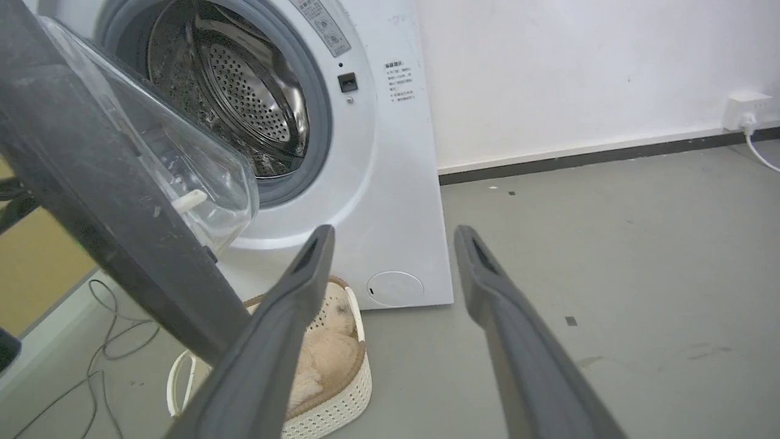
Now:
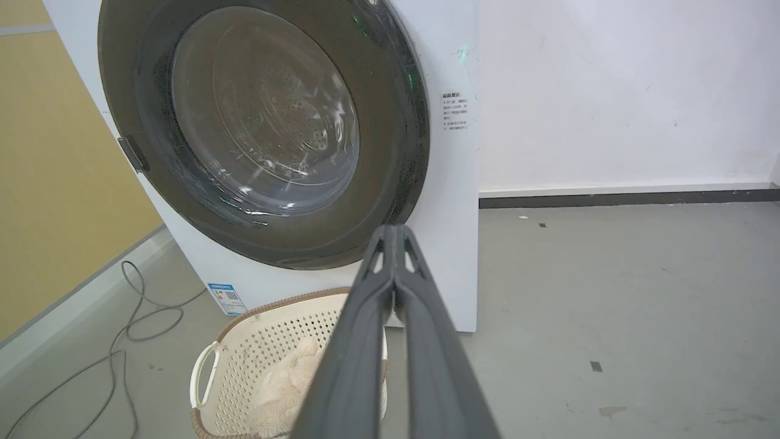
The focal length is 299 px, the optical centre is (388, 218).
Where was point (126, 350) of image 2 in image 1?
[104, 370]
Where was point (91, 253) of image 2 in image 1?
[54, 276]
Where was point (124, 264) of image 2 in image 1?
[92, 284]
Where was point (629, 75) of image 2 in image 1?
[579, 35]
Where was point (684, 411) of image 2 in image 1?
[657, 353]
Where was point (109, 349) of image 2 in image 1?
[87, 371]
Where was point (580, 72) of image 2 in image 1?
[532, 36]
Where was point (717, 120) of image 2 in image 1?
[668, 72]
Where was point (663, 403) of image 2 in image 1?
[637, 348]
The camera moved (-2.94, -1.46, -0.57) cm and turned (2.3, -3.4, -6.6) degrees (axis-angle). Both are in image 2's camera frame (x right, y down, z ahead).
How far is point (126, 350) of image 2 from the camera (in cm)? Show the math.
Same point in image 1: (104, 370)
Lens distortion: too large to triangulate
Estimated depth: about 73.8 cm
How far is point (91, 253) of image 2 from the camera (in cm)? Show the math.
Same point in image 1: (54, 276)
Lens distortion: too large to triangulate
Estimated depth: about 90.4 cm
